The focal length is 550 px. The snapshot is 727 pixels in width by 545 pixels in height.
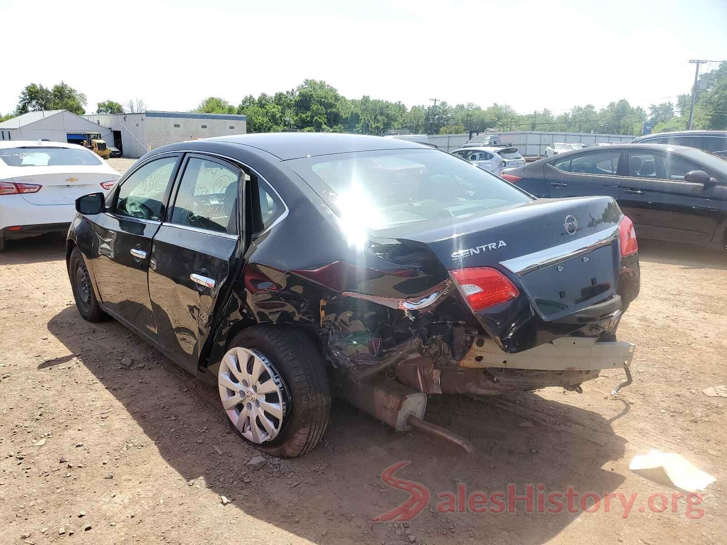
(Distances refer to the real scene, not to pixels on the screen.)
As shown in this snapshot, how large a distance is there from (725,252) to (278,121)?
250 ft

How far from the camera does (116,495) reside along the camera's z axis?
8.81 feet

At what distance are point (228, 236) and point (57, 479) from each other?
1523mm

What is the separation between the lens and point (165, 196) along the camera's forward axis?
3.63 metres

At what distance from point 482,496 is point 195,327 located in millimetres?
1822

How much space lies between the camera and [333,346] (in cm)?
264

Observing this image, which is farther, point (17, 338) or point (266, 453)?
point (17, 338)

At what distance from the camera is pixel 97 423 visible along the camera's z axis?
336 cm

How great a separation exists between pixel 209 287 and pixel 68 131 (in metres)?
68.4

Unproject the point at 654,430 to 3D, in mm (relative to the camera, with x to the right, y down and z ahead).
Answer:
(1686, 915, 3180)

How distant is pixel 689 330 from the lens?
183 inches

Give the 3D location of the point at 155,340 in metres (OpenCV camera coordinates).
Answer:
(-1.42, 0.47, 3.75)

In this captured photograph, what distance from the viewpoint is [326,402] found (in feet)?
9.07

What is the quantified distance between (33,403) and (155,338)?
0.86 meters

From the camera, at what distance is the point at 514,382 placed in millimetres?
2590

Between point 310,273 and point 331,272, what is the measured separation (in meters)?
0.12

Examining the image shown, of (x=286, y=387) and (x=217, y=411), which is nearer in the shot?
(x=286, y=387)

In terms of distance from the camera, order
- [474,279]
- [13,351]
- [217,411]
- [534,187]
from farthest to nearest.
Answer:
[534,187], [13,351], [217,411], [474,279]

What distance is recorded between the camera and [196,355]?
3.26 m

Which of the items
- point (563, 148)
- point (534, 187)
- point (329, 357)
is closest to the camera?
point (329, 357)

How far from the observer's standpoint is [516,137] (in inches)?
2343

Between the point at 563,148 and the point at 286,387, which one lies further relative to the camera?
the point at 563,148

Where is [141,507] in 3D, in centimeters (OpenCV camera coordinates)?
(-105, 111, 260)
